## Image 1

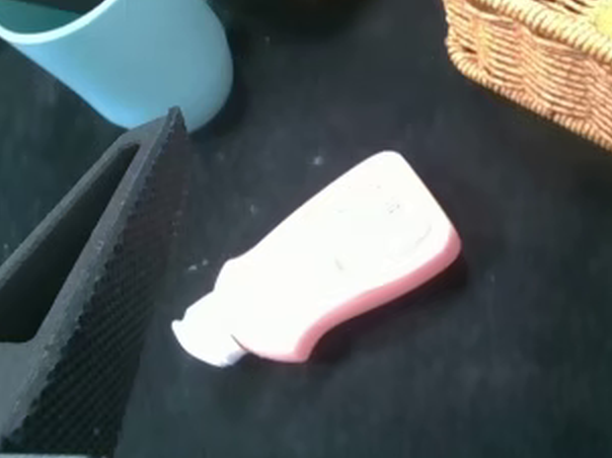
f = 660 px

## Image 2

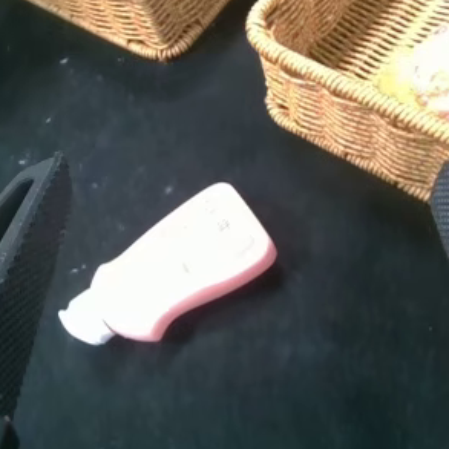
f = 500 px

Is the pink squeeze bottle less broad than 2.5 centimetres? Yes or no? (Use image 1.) no
